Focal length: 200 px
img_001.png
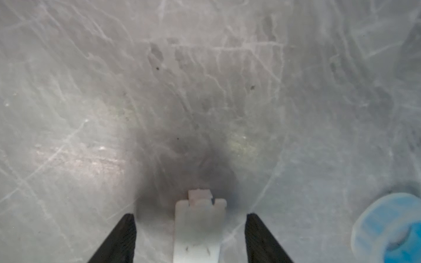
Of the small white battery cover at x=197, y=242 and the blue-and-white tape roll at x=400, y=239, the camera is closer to the small white battery cover.
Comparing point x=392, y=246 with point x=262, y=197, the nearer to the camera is point x=262, y=197.
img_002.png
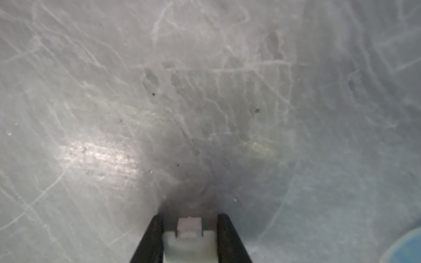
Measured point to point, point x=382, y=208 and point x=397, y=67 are 0.064 metres apart.
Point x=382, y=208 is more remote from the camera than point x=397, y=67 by 0.022 metres.
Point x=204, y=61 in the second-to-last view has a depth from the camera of 0.086 metres.
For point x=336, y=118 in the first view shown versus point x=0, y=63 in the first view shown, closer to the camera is point x=0, y=63 in the first view shown.
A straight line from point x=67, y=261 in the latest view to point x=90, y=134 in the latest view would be 0.069 metres long.
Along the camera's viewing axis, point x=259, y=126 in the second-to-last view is 0.101 metres out.
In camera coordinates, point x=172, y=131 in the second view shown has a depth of 0.086 metres.
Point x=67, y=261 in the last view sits 0.103 metres from the camera.
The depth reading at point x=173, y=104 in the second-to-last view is 0.090 metres.
